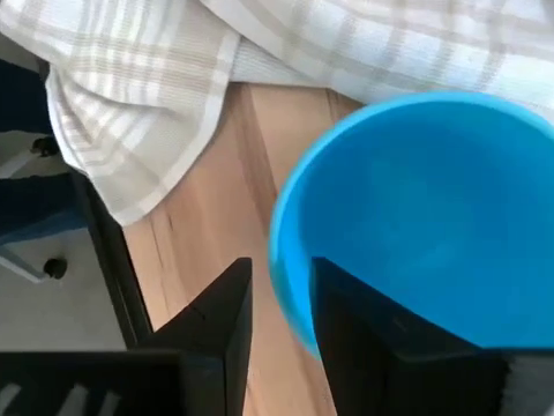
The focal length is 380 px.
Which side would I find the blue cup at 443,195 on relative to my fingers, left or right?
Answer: The blue cup at 443,195? right.
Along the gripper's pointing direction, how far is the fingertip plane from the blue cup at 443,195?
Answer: Estimated 5.7 cm.
